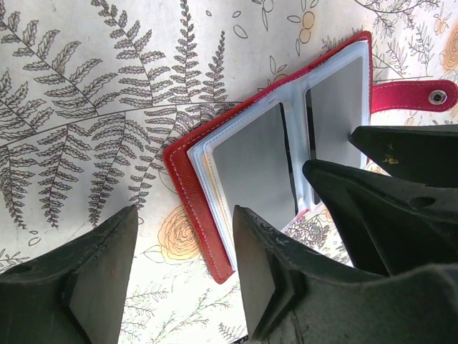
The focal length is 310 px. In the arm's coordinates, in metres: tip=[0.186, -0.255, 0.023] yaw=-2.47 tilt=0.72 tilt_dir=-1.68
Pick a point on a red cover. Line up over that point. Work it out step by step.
Red cover: pixel (404, 94)
Spot straight below the gripper: (170, 201)
Gap right in the image ≈ 0.176 m
Gap up in the image ≈ 0.046 m
Image right, in the arm's axes = (cos(yaw), sin(yaw)) = (cos(-2.47), sin(-2.47)) = (-0.783, -0.622)
Image up, in the arm's axes = (-sin(yaw), cos(yaw)) = (0.622, -0.783)
Move = gap right × image right + gap up × image up = 0.176 × (-0.783, -0.622) + 0.046 × (0.622, -0.783) = (-0.109, -0.145) m
Target = tip + move = (0.186, -0.255) + (-0.109, -0.145) = (0.077, -0.400) m
Distance to move = √((-0.109)² + (-0.145)²) = 0.181 m
Already lined up (within 0.02 m)? 0.181 ≥ 0.02, so no
